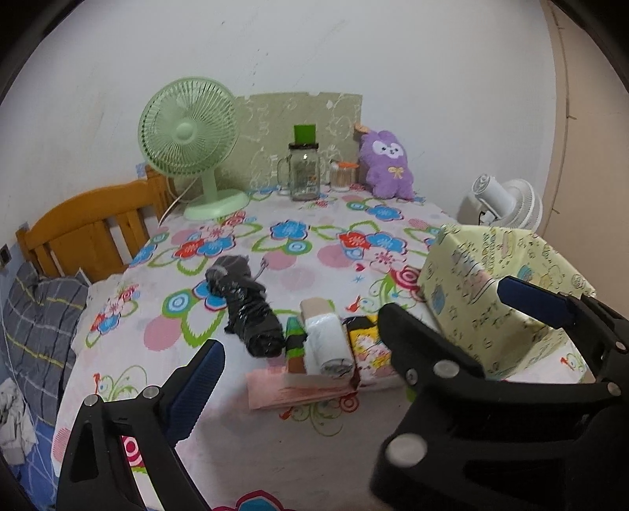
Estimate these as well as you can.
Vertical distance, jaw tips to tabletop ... 94 mm
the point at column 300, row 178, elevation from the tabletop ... 59 mm
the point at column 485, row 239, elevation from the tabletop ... 85 mm
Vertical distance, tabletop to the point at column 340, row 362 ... 51 mm
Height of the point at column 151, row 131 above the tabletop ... 229 mm
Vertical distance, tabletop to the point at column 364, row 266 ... 0 mm
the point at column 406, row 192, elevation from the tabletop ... 19 mm
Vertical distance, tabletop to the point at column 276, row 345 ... 16 mm
